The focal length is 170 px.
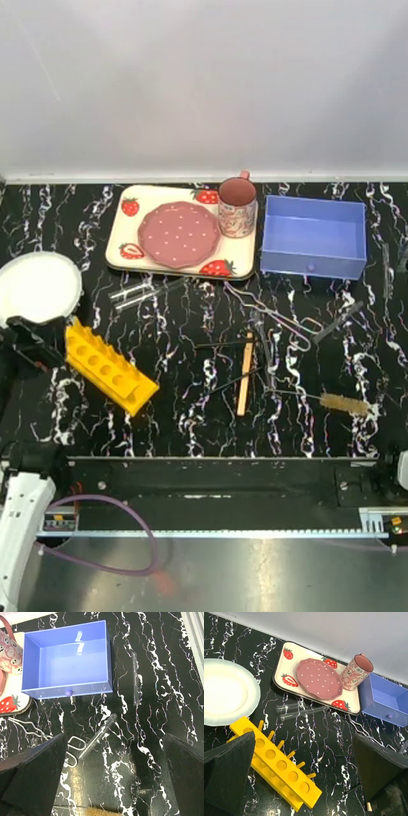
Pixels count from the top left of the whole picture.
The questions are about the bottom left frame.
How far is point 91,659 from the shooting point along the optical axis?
0.480 meters

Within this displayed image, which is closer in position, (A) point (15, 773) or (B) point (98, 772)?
(A) point (15, 773)

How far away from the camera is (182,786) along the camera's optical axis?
0.102 meters

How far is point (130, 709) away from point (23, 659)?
12.10 inches

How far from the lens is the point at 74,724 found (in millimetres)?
461

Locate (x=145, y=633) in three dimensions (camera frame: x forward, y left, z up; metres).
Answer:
(0.463, -0.124, 0.229)

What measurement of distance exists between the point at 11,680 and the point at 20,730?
0.155 m

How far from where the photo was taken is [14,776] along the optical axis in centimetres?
7.7

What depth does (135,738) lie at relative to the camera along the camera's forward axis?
416mm

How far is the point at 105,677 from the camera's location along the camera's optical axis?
459 millimetres

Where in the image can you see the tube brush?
(102,811)

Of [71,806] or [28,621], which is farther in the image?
[28,621]

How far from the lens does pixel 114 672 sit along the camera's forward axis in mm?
462

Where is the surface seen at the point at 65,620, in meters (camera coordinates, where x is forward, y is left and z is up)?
(0.533, 0.113, 0.293)

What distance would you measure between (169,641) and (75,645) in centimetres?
27.0

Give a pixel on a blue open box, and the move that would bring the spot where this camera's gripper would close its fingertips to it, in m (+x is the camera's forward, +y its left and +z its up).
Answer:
[68, 658], offset (0.350, 0.109, 0.182)

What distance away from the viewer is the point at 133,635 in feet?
1.544

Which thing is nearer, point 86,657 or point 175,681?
point 175,681

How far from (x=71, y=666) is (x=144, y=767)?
34.2 cm
